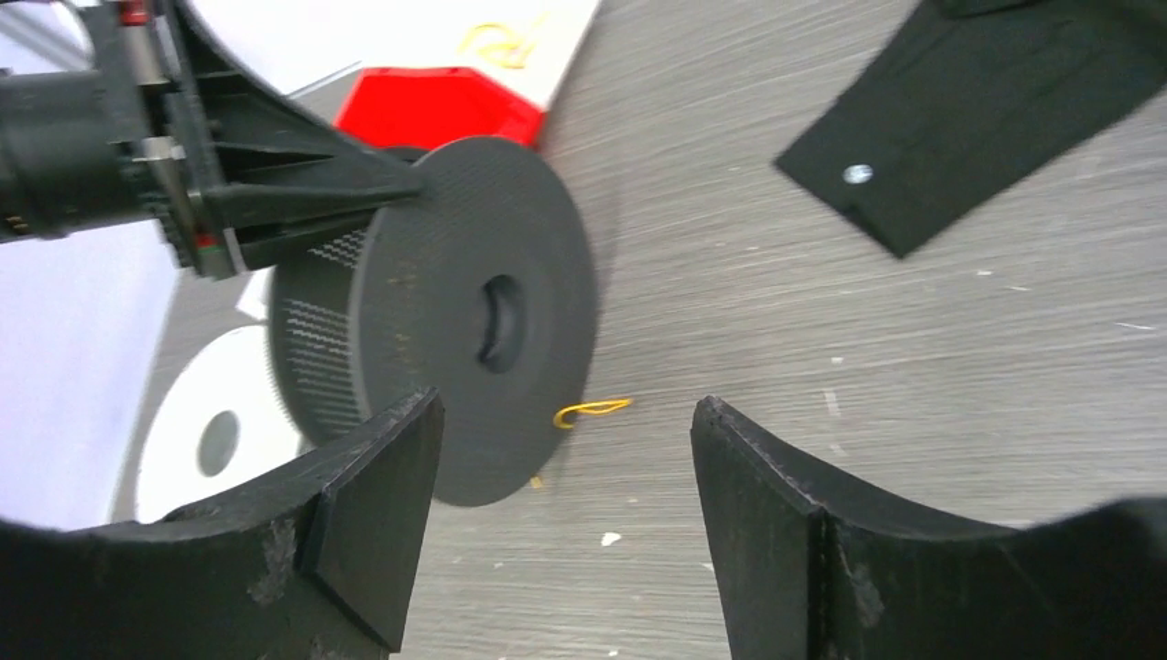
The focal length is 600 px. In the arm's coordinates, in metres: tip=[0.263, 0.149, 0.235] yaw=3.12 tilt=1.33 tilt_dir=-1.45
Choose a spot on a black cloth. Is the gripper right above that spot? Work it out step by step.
Black cloth: pixel (1002, 76)
Going straight down, the gripper lands at: (760, 513)
Gap right in the image ≈ 0.170 m
Gap up in the image ≈ 0.232 m
Image right, in the arm's axes = (cos(yaw), sin(yaw)) = (cos(3.12), sin(3.12)) = (-1.000, 0.022)
Image up, in the arm's axes = (-sin(yaw), cos(yaw)) = (-0.022, -1.000)
Move = gap right × image right + gap up × image up = 0.170 × (-1.000, 0.022) + 0.232 × (-0.022, -1.000) = (-0.175, -0.228) m
New position = tip + move = (0.263, 0.149) + (-0.175, -0.228) = (0.088, -0.079) m
Length of the move = √((-0.175)² + (-0.228)²) = 0.287 m
Lined up (within 0.02 m)? 0.287 ≥ 0.02, so no
